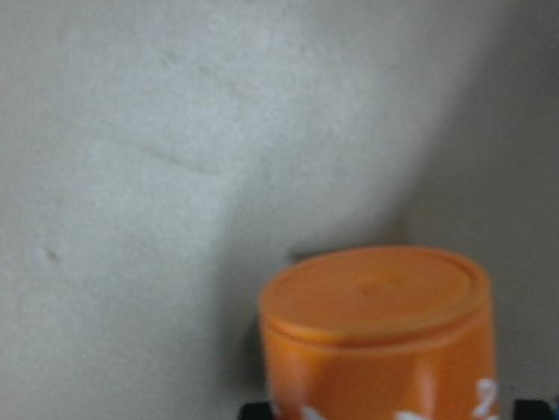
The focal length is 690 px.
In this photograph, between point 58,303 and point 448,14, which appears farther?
point 58,303

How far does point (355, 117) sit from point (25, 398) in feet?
0.354

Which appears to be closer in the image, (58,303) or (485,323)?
(485,323)

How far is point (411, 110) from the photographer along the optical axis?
149mm

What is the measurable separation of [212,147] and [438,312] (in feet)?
0.213

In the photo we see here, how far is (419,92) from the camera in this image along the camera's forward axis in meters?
0.147

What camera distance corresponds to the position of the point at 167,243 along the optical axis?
163 millimetres

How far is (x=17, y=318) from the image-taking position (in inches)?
6.77

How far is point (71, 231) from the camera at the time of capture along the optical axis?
164mm

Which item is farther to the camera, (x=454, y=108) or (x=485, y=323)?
(x=454, y=108)

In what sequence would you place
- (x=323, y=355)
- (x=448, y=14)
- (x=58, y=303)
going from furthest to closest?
(x=58, y=303), (x=448, y=14), (x=323, y=355)

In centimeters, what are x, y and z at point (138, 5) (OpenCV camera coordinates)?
(-3.0, -4.4, 14.8)

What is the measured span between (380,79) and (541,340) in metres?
0.073

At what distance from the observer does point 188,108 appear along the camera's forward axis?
15.4 centimetres

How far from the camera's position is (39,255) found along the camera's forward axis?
167mm

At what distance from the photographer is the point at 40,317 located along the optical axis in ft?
0.562

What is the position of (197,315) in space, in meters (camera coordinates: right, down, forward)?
(-0.019, 0.025, 0.167)

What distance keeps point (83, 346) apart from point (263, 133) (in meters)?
0.069

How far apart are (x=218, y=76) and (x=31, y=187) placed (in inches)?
1.99

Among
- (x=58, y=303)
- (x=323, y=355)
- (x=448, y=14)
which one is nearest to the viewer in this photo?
(x=323, y=355)

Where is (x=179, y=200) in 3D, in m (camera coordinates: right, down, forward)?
(-0.023, -0.002, 0.159)

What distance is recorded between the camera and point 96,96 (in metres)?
0.155

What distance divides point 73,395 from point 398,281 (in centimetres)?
9.2
